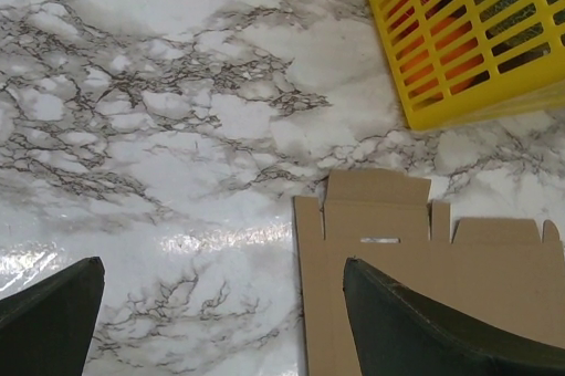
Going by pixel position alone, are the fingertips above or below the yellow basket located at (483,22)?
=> below
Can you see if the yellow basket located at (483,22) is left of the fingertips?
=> nope
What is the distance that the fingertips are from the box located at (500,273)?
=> 441 mm
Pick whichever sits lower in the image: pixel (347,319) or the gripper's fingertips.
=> pixel (347,319)
